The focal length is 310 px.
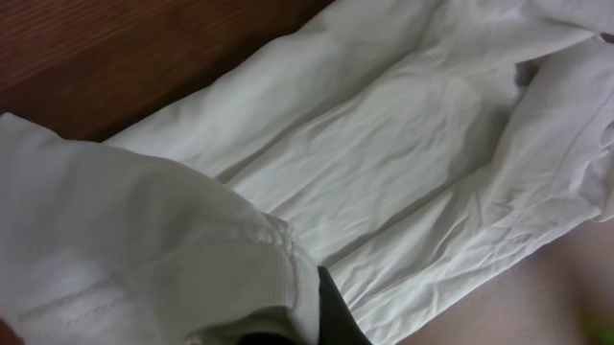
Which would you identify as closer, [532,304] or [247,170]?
[247,170]

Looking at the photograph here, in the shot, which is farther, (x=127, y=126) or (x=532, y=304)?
(x=532, y=304)

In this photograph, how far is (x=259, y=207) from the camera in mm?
198

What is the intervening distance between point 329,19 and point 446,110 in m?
0.108

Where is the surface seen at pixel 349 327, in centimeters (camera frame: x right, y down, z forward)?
(0.8, 3.0, 6.0)

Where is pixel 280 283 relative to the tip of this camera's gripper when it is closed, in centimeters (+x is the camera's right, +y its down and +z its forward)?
(-0.6, -0.7, -2.0)

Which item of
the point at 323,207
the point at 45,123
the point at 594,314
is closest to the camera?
the point at 45,123

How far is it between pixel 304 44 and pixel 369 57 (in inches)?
1.79

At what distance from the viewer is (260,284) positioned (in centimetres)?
7.7

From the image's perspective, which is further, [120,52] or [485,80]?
[485,80]

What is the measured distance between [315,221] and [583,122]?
21.9 cm

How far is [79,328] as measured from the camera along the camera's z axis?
0.130m

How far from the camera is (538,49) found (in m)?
0.208

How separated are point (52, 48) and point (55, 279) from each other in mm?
115

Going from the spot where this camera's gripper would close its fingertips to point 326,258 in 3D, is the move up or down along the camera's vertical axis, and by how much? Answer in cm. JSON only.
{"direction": "down", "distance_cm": 2.5}

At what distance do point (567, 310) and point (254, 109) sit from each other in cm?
36.5

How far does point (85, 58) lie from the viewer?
0.162m

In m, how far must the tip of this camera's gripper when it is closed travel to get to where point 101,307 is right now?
0.096

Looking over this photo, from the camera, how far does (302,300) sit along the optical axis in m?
0.072

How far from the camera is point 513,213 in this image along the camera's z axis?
0.800 feet

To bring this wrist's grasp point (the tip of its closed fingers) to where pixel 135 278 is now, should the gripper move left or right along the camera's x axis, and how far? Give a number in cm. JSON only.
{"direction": "left", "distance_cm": 7.1}

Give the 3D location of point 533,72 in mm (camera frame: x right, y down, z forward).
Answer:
(172, -77, 235)

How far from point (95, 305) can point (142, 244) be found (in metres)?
0.035

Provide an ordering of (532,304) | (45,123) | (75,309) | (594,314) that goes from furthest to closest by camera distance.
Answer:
(594,314) > (532,304) > (45,123) > (75,309)

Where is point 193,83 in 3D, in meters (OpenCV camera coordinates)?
(-0.066, -0.051, 0.179)

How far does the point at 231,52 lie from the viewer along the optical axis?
183 millimetres

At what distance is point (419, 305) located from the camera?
0.242m
